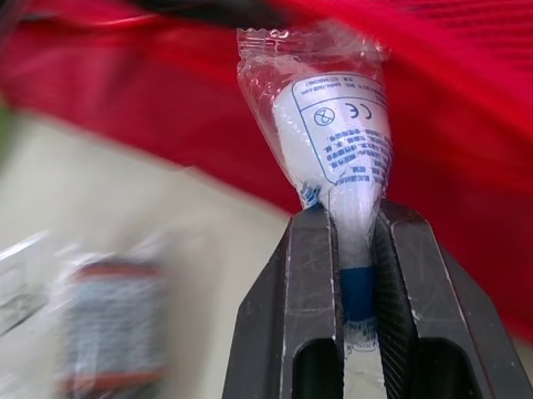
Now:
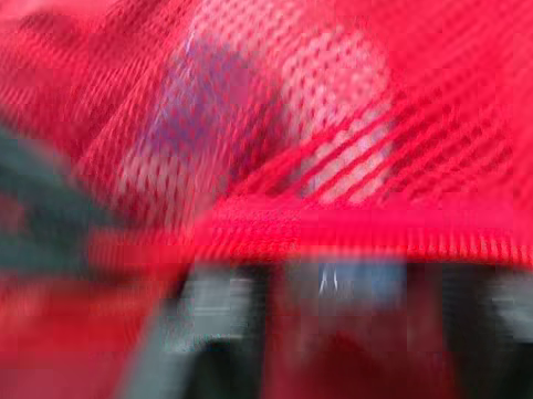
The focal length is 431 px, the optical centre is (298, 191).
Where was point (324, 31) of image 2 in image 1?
out of view
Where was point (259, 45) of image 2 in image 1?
out of view
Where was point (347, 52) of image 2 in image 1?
out of view
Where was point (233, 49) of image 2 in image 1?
out of view
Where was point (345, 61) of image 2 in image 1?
out of view
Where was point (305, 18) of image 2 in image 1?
out of view
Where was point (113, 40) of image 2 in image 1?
out of view
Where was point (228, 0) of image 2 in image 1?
out of view
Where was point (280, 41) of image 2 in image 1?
out of view
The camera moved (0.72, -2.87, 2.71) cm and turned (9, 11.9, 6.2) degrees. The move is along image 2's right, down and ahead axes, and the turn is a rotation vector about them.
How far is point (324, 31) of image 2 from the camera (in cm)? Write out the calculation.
Match in image 1: out of view, so can't triangulate
Estimated depth ≈ 10.8 cm
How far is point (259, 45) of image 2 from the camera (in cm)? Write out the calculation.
Match in image 1: out of view, so can't triangulate
Estimated depth ≈ 10.8 cm
